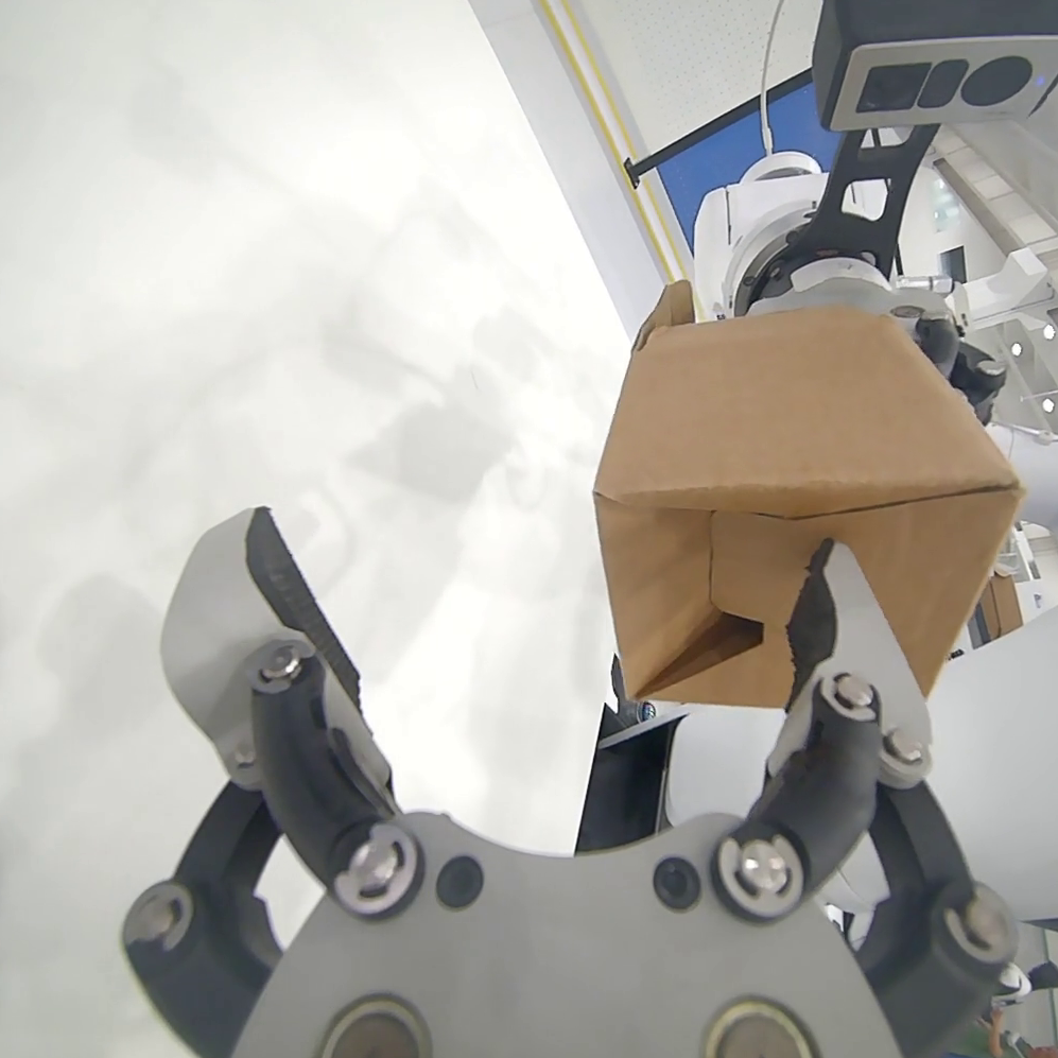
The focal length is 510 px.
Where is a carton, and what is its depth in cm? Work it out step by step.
Pixel: (777, 505)
Edge pixels: (597, 512), (1019, 502)
Size in the image = √((1019 - 597)² + (512 - 502)²) = 422 px
Actual size ≈ 8.0 cm
Depth = focal length · actual size / size in the image = 510 · 8.0 / 422 = 9.7 cm
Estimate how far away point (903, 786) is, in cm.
7.5
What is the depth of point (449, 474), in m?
0.36
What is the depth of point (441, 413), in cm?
36.9
